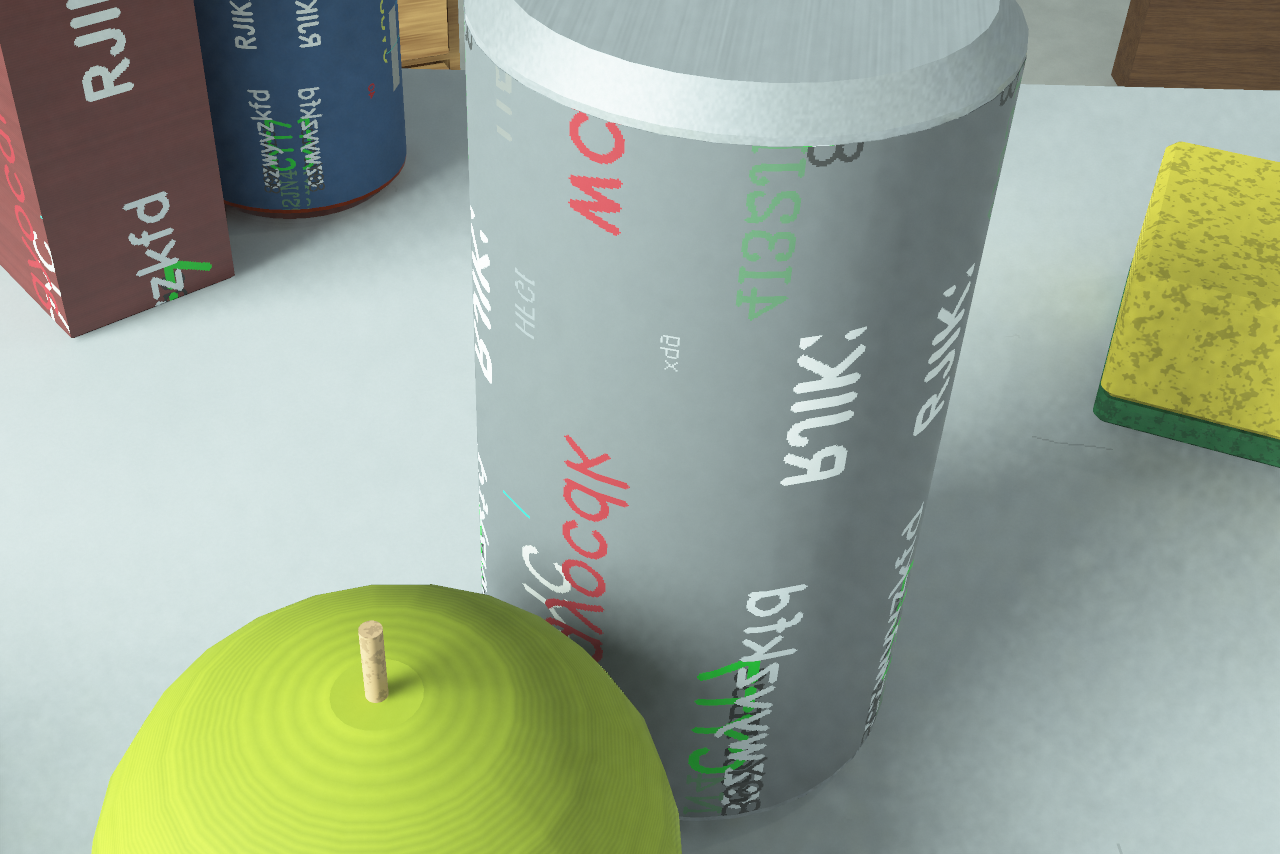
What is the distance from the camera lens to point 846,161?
0.155m

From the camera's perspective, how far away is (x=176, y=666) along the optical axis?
0.248 m

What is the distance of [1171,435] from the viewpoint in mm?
304

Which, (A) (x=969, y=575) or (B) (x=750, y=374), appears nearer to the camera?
(B) (x=750, y=374)

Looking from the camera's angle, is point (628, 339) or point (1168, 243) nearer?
point (628, 339)

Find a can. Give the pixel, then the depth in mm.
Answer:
(726, 345), 168 mm

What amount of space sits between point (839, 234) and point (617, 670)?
2.94 inches

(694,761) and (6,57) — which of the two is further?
(6,57)

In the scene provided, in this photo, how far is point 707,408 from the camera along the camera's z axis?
17.4 cm

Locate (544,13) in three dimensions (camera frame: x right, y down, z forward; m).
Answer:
(-0.010, -0.045, 0.163)

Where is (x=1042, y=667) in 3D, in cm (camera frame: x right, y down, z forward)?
(6.9, 4.1, 25.6)

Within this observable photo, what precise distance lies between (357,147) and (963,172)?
0.690 feet

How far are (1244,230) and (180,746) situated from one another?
23.2 centimetres

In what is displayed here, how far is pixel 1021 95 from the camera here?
0.421 meters

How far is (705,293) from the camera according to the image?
0.164 metres

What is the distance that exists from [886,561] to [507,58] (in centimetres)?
8.6

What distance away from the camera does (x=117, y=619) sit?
0.838 feet

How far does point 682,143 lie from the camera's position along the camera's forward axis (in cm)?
15.3
